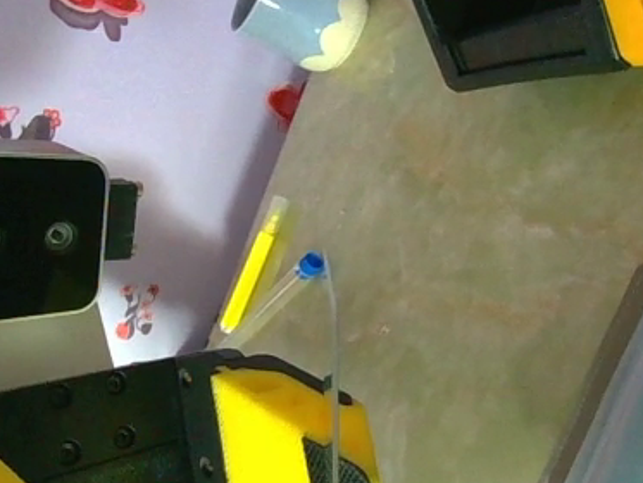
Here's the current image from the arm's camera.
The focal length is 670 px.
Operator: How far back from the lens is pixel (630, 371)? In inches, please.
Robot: ~9.1 in
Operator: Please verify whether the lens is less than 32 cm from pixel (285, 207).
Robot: no
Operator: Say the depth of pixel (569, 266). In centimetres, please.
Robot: ~28.8 cm
